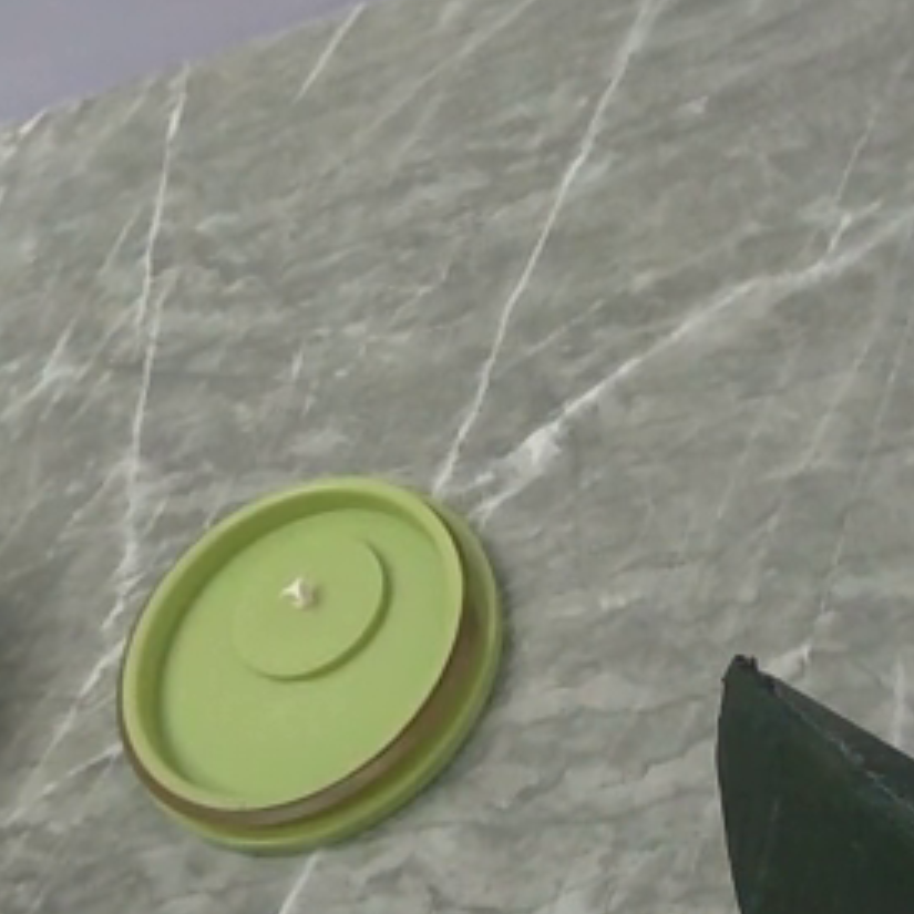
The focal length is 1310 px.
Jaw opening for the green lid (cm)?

10.8 cm

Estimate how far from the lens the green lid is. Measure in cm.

35.2 cm

